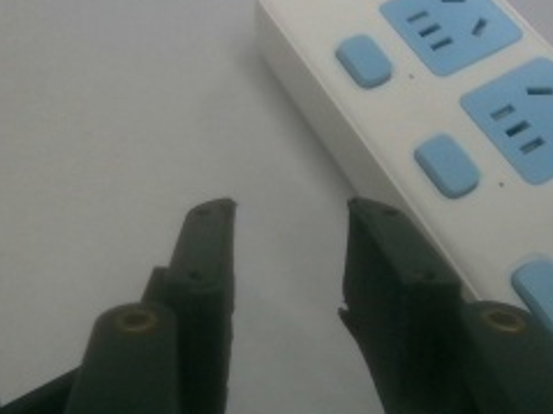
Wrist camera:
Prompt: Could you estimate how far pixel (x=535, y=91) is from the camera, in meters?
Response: 0.151 m

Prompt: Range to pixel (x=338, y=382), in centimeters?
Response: 14.7 cm

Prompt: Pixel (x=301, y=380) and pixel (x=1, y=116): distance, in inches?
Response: 5.6 in

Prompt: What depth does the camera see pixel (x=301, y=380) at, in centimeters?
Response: 14.7 cm

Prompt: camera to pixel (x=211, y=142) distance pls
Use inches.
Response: 6.9 in

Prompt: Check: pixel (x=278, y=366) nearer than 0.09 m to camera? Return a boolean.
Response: false

